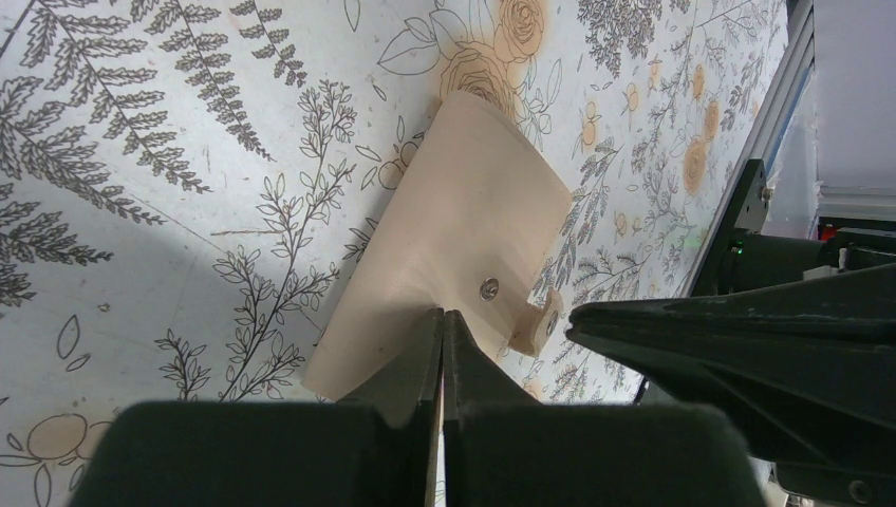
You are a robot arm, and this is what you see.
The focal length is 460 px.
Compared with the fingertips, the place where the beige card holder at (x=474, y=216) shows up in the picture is higher.
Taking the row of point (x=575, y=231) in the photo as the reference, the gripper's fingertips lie below it.
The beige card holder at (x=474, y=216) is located 1.4 in from the end effector's fingertips.
